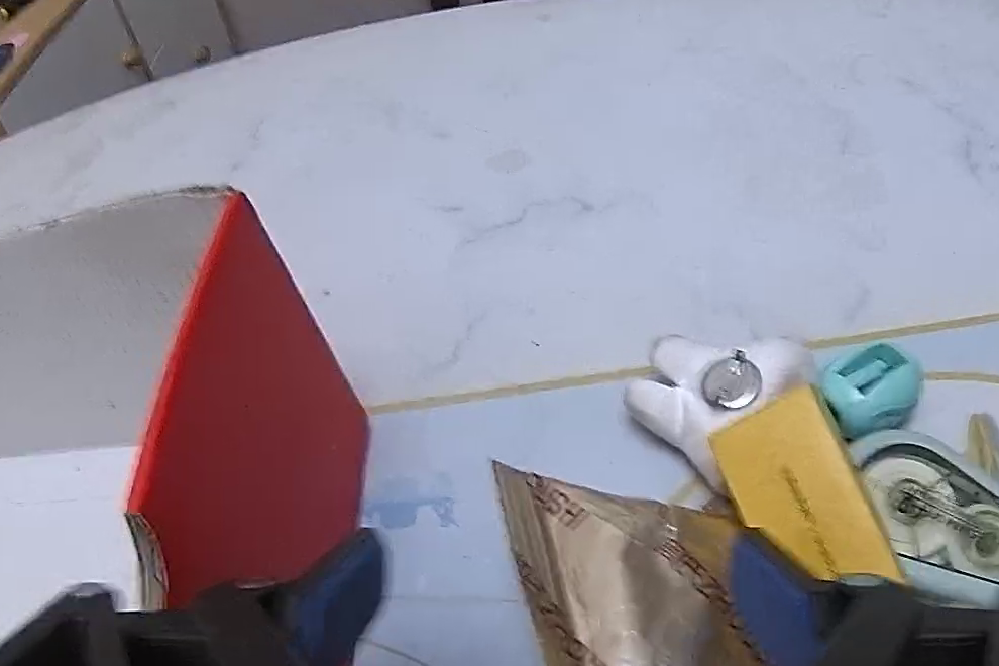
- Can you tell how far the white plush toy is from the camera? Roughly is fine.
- 0.23 meters
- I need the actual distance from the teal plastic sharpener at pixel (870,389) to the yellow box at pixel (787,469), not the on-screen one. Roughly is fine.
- 0.06 meters
